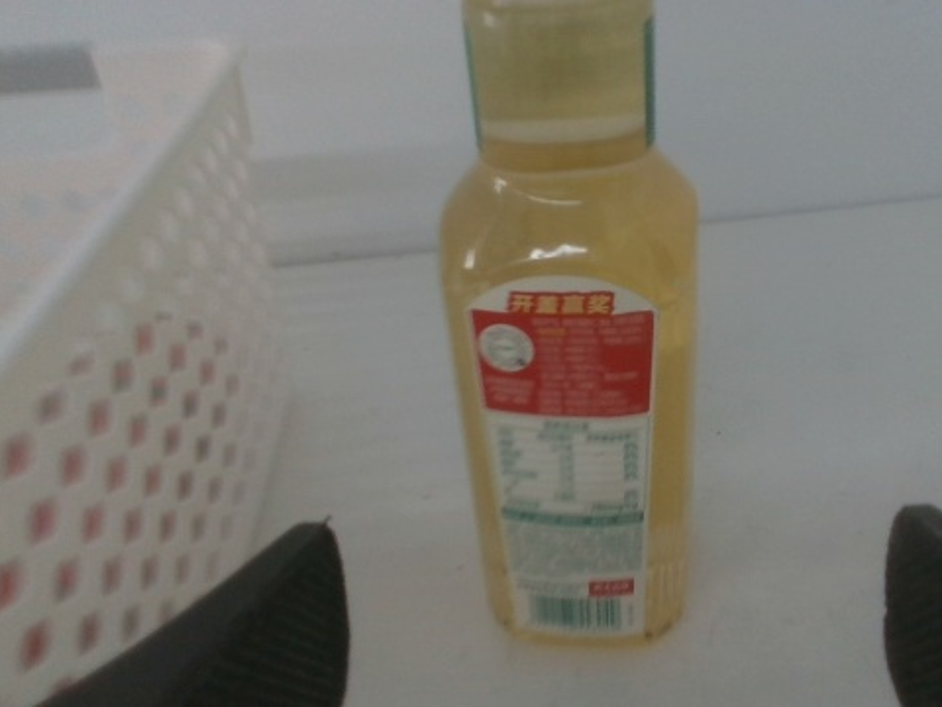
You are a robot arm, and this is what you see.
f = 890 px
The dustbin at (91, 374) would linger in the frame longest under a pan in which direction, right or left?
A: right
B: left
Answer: B
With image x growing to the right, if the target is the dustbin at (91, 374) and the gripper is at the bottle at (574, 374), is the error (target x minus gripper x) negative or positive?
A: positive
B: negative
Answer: B
